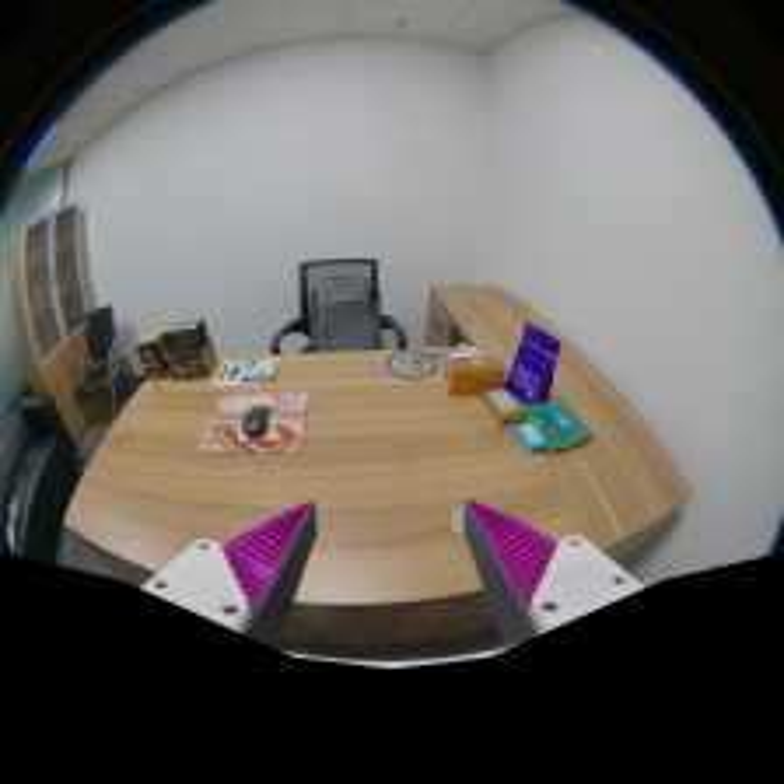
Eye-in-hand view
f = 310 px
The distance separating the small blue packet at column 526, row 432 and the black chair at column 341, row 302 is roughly 43 inches.
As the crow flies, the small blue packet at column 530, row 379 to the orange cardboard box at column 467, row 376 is 7 inches.
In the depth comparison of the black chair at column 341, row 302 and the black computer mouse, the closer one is the black computer mouse.
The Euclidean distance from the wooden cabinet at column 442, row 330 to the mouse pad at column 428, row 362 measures 22 inches.
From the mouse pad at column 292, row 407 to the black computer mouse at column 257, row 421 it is 4 inches.
